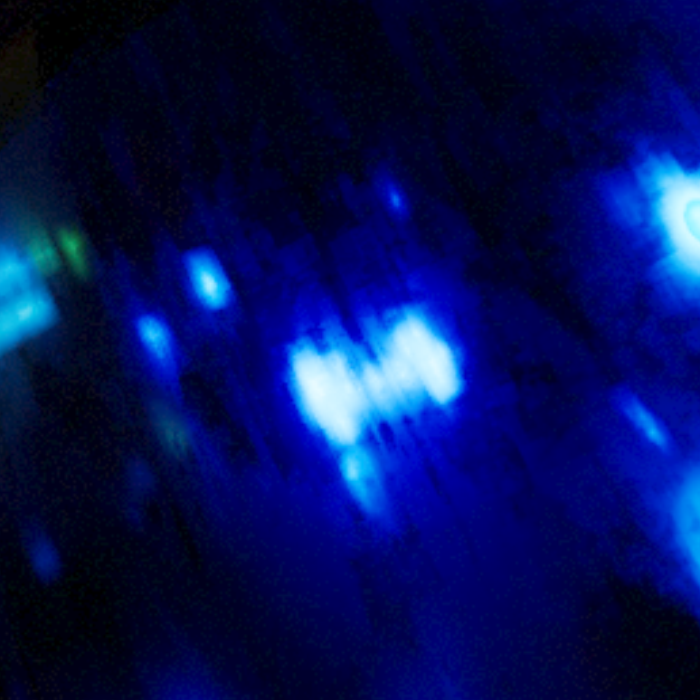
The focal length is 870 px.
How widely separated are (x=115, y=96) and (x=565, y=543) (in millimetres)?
658

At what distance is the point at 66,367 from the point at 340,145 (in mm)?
407

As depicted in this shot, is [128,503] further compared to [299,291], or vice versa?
[128,503]

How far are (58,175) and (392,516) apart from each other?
533 mm

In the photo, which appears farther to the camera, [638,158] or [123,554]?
[123,554]

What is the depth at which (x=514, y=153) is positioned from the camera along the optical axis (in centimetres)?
82

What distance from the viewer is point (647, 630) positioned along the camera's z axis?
810mm

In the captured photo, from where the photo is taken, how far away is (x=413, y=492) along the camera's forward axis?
86 cm

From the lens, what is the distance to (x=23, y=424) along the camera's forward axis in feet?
3.34

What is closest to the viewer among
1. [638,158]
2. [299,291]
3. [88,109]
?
[638,158]

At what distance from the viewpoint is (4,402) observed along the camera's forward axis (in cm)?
103

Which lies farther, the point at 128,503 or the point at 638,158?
the point at 128,503

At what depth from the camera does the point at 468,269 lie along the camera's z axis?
2.75ft

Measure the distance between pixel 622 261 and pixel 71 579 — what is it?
69cm

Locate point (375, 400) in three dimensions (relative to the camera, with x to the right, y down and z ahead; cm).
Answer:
(2, 4, 87)

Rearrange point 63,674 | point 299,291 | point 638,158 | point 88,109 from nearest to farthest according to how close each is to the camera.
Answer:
point 638,158
point 299,291
point 88,109
point 63,674

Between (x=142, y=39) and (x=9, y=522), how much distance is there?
0.58 meters

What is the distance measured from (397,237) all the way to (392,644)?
1.28ft

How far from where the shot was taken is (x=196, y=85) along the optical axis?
0.91 m

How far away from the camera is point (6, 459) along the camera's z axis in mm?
1031

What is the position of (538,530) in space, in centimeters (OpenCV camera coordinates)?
(17, 16, 83)

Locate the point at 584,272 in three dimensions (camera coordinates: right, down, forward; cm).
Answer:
(21, -8, 81)

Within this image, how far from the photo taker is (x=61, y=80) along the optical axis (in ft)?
3.16
